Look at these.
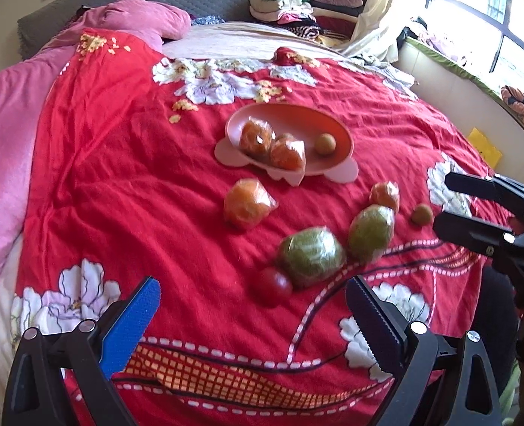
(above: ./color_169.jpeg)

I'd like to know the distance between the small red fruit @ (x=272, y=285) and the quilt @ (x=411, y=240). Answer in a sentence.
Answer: The distance from the small red fruit @ (x=272, y=285) to the quilt @ (x=411, y=240) is 163 mm.
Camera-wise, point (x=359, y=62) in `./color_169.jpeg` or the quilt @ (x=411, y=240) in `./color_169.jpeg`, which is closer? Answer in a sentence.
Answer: Depth-wise, of point (x=359, y=62) in `./color_169.jpeg` and the quilt @ (x=411, y=240) in `./color_169.jpeg`, the nearer is the quilt @ (x=411, y=240) in `./color_169.jpeg`.
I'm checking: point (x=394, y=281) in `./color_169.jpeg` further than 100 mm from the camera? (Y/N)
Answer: Y
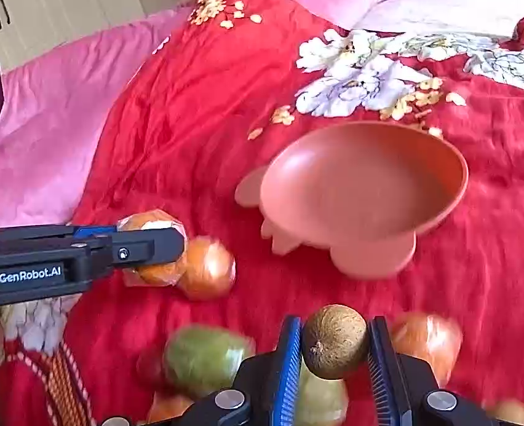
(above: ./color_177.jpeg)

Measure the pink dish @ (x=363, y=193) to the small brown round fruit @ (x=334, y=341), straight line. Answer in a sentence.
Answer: The real-world distance between the pink dish @ (x=363, y=193) and the small brown round fruit @ (x=334, y=341) is approximately 180 mm.
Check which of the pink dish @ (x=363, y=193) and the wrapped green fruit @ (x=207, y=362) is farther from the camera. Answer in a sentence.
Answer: Of the pink dish @ (x=363, y=193) and the wrapped green fruit @ (x=207, y=362), the more distant from the viewpoint is the pink dish.
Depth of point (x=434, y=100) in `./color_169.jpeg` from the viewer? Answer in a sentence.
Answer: Along the camera's viewing axis, point (x=434, y=100) in `./color_169.jpeg` is 1268 mm out.
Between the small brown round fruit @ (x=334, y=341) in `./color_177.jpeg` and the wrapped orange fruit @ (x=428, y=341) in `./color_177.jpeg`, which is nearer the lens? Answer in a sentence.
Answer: Looking at the wrapped orange fruit @ (x=428, y=341) in `./color_177.jpeg` and the small brown round fruit @ (x=334, y=341) in `./color_177.jpeg`, what sits nearer the lens is the small brown round fruit.
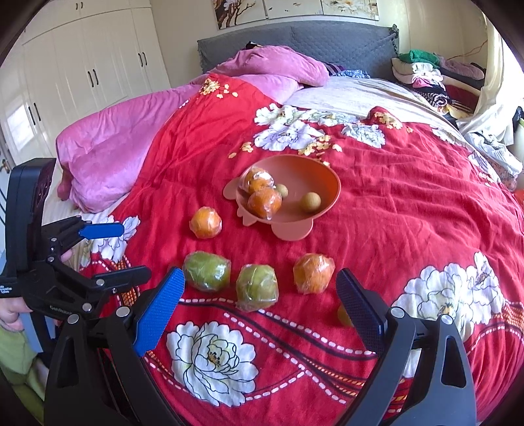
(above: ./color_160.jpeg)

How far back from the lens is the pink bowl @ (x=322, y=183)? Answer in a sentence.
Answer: The pink bowl @ (x=322, y=183) has a depth from the camera of 275 mm.
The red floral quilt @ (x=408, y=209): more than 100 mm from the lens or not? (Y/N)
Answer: Y
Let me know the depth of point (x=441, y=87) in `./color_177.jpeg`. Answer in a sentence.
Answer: In camera coordinates, point (x=441, y=87) in `./color_177.jpeg` has a depth of 334 mm.
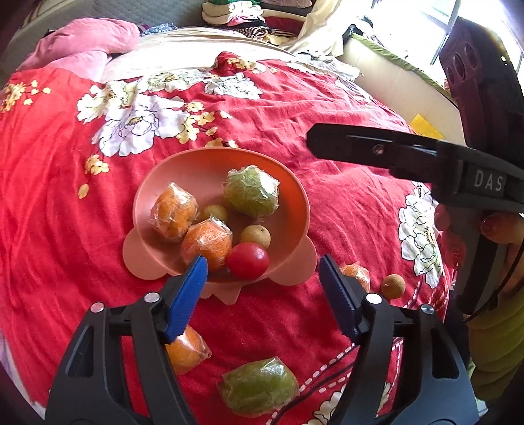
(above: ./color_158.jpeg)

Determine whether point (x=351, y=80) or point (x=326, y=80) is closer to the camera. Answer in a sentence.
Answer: Out of point (x=351, y=80) and point (x=326, y=80), closest to the camera is point (x=326, y=80).
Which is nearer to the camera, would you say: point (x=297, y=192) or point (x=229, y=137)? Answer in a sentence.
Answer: Looking at point (x=297, y=192) and point (x=229, y=137), what sits nearer the lens is point (x=297, y=192).
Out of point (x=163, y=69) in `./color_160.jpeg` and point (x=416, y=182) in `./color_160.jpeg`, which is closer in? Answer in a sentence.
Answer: Comparing point (x=163, y=69) in `./color_160.jpeg` with point (x=416, y=182) in `./color_160.jpeg`, the nearer to the camera is point (x=416, y=182) in `./color_160.jpeg`.
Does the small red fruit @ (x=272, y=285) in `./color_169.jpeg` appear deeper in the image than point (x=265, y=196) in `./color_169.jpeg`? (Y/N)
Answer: N
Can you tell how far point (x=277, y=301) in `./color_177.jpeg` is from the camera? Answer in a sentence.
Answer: The distance from the camera to point (x=277, y=301) in `./color_177.jpeg` is 225 mm.
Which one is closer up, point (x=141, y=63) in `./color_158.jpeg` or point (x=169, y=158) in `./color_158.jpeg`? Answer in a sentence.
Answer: When point (x=141, y=63) in `./color_158.jpeg` and point (x=169, y=158) in `./color_158.jpeg` are compared by distance to the camera, the closer is point (x=169, y=158) in `./color_158.jpeg`.
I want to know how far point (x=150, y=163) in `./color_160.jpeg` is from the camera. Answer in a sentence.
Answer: As far as I can tell, point (x=150, y=163) in `./color_160.jpeg` is 394 mm from the camera.
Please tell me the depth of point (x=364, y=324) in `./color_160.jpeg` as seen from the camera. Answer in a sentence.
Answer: The camera sees point (x=364, y=324) in `./color_160.jpeg` at a depth of 72 mm.
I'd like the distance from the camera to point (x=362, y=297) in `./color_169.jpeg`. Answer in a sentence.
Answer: Relative to the camera, point (x=362, y=297) in `./color_169.jpeg` sits at a depth of 93 mm.
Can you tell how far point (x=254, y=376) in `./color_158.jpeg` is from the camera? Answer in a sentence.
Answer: The scene depth at point (x=254, y=376) in `./color_158.jpeg` is 99 mm.
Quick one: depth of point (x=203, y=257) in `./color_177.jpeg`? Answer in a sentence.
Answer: The distance between the lens and point (x=203, y=257) in `./color_177.jpeg` is 240 mm.
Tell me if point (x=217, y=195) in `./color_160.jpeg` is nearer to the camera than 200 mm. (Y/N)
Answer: N
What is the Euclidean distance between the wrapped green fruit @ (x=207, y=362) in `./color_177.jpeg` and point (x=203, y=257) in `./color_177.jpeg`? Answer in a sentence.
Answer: Taking depth into account, the wrapped green fruit @ (x=207, y=362) in `./color_177.jpeg` and point (x=203, y=257) in `./color_177.jpeg` are 74 mm apart.
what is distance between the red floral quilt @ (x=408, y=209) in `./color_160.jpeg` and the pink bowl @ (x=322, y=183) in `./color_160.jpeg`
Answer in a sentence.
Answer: Measured point to point, the red floral quilt @ (x=408, y=209) in `./color_160.jpeg` and the pink bowl @ (x=322, y=183) in `./color_160.jpeg` are 132 mm apart.
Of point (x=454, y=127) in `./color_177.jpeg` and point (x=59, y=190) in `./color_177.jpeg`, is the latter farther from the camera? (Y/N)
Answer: Y
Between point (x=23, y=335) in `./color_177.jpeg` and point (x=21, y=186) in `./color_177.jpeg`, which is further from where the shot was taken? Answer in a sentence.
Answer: As for point (x=21, y=186) in `./color_177.jpeg` and point (x=23, y=335) in `./color_177.jpeg`, the farther away is point (x=21, y=186) in `./color_177.jpeg`.
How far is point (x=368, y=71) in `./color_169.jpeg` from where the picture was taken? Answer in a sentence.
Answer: The distance from the camera to point (x=368, y=71) in `./color_169.jpeg` is 560 mm.
